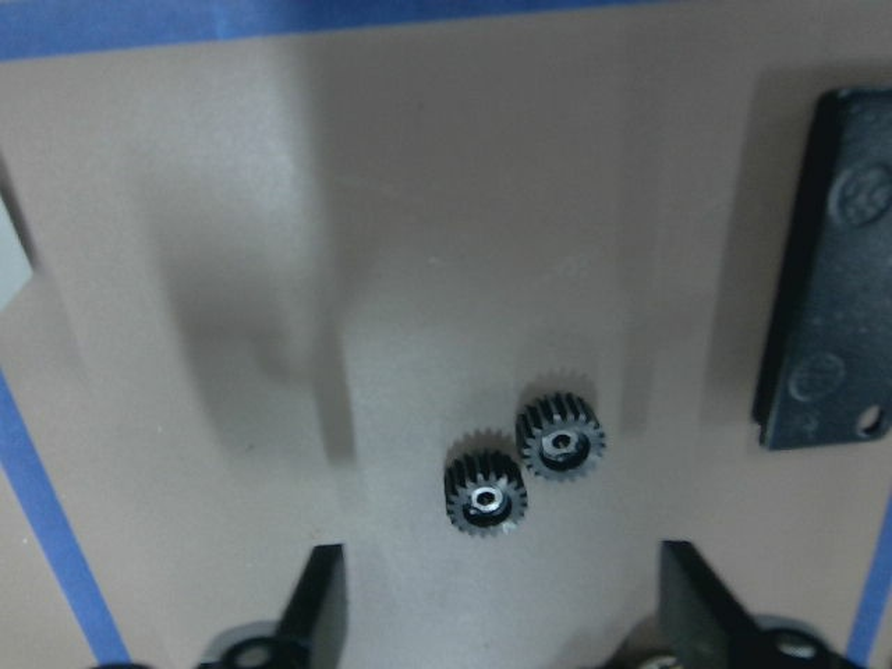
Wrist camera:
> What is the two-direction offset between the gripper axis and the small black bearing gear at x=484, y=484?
left: 0 centimeters, up: 2 centimeters
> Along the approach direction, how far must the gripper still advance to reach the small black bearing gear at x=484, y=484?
1 centimeter
